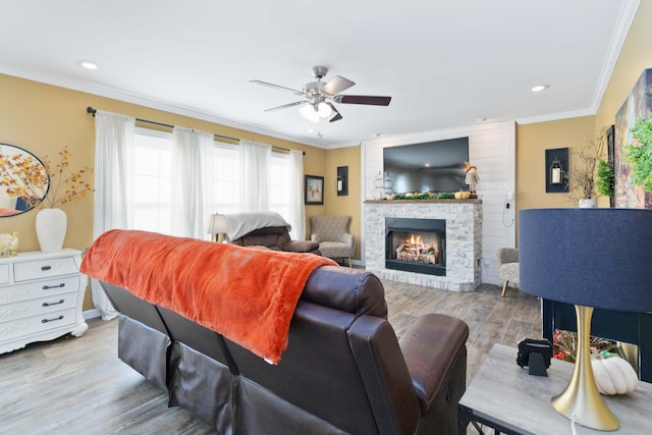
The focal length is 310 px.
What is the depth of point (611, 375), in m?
0.985
